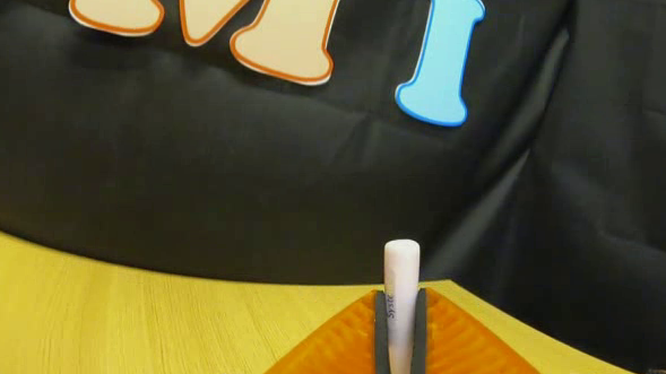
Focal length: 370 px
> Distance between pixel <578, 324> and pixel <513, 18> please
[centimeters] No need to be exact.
78 cm.
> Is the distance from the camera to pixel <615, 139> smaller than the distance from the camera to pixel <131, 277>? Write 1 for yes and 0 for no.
0
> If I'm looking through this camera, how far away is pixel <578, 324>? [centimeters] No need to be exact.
62 cm.
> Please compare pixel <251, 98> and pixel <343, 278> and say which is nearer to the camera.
Pixel <251, 98>.
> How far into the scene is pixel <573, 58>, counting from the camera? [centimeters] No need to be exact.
65 cm.
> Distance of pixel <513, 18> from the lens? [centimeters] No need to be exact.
59 cm.
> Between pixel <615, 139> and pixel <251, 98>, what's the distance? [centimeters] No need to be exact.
70 cm.
